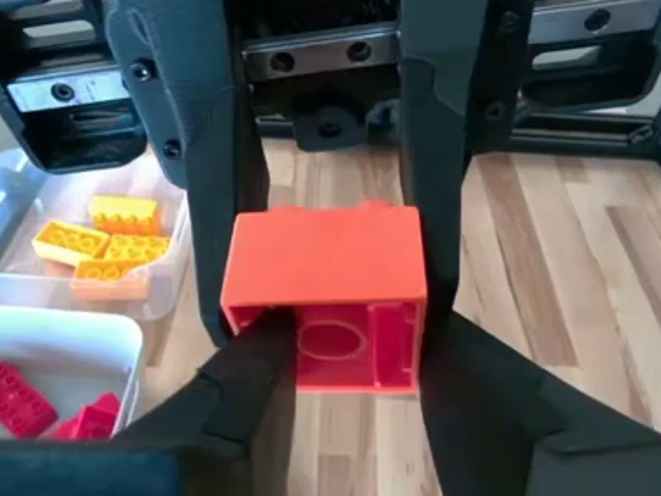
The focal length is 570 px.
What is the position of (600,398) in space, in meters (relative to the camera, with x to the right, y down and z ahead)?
(0.219, 0.122, 0.471)

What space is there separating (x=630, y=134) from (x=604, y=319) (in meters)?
0.300

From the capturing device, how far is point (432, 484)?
414 mm

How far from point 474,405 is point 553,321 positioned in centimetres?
48.4

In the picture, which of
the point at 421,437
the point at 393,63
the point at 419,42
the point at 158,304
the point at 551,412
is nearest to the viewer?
the point at 551,412

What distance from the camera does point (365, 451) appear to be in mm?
426

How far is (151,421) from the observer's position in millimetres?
63

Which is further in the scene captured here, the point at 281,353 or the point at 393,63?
the point at 393,63

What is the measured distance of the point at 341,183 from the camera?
636mm

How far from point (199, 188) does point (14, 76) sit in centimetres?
6.8

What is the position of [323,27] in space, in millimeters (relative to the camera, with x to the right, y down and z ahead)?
(-2, -54, 138)

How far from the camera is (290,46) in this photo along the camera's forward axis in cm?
13.8

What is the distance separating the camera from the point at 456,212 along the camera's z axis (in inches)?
4.35

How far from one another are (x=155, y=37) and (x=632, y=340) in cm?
51.0

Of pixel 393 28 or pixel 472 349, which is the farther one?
pixel 393 28

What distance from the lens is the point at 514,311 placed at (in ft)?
1.730

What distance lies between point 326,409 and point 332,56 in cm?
35.3

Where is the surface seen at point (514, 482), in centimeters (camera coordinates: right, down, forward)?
(2.1, 2.7, 6.6)

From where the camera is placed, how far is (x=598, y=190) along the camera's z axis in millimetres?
657

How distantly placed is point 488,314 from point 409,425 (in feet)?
0.448

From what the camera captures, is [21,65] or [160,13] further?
[21,65]

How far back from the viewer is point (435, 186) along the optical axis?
0.112 meters

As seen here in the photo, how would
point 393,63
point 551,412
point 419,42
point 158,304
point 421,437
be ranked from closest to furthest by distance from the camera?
1. point 551,412
2. point 419,42
3. point 393,63
4. point 421,437
5. point 158,304
